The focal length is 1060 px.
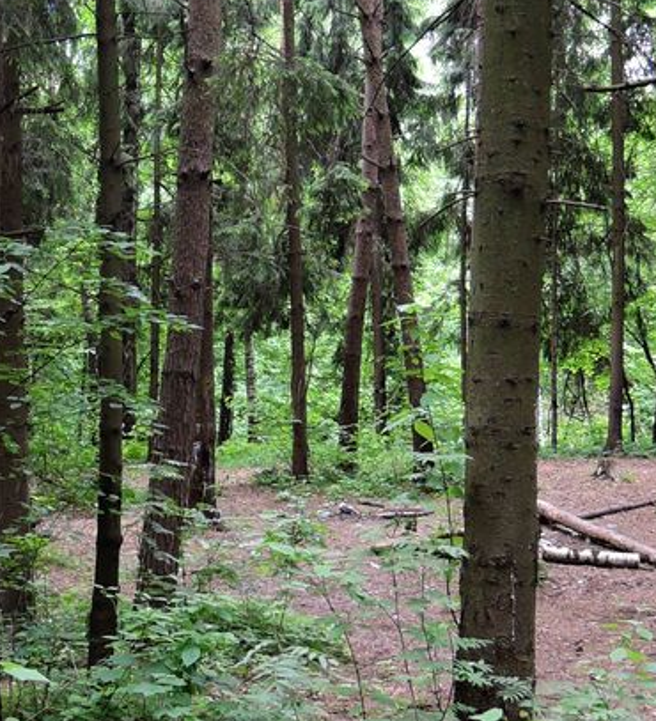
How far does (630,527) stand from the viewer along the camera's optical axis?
49.4ft

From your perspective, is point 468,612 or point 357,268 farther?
point 357,268

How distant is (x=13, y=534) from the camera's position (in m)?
7.23

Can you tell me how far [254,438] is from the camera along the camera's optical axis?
92.5 feet

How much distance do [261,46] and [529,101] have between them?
7.41 metres

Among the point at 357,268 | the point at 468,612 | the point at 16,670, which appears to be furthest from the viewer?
the point at 357,268

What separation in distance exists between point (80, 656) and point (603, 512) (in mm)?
9343

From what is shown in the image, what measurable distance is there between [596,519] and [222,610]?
9.86 metres

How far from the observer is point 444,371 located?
7.41 metres

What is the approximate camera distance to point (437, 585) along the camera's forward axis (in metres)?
8.60

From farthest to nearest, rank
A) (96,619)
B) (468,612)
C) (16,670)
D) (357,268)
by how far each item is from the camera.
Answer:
(357,268) > (96,619) > (468,612) > (16,670)

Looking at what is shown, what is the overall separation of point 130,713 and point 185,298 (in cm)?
369

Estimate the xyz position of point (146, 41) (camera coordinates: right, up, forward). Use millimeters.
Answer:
(-2425, 4077, 14548)

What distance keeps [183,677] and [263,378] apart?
36468 millimetres

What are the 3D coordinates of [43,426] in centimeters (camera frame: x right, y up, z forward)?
(-232, -52, 851)

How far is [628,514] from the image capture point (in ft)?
52.4

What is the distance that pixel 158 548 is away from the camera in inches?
300

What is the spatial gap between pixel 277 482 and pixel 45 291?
410 inches

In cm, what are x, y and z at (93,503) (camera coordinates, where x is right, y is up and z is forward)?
(-182, -110, 806)

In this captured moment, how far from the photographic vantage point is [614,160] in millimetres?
18495

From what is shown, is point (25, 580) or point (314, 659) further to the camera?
point (25, 580)

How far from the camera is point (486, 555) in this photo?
488cm

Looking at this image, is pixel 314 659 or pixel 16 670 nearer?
pixel 16 670
